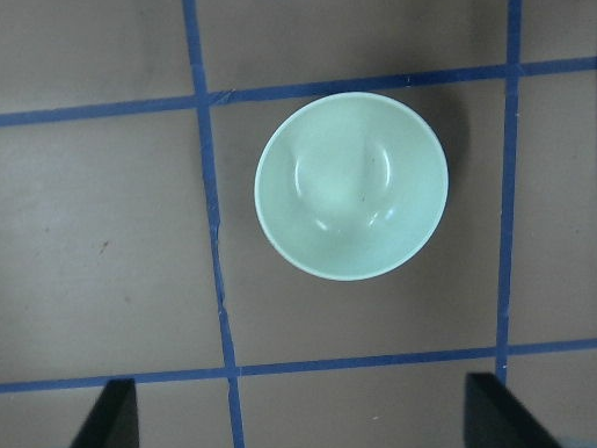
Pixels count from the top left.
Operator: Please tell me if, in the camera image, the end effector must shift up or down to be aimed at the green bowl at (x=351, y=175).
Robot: up
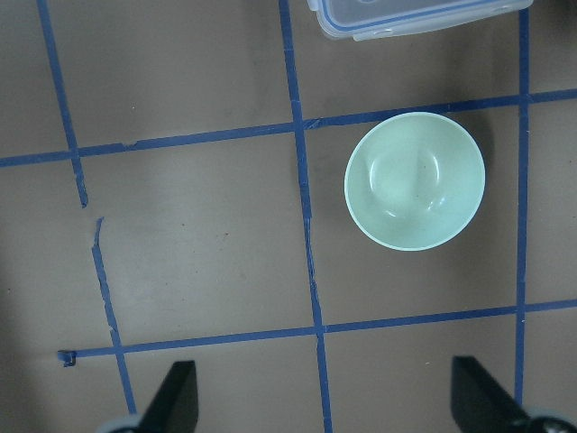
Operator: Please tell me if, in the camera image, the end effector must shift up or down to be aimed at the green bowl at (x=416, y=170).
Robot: up
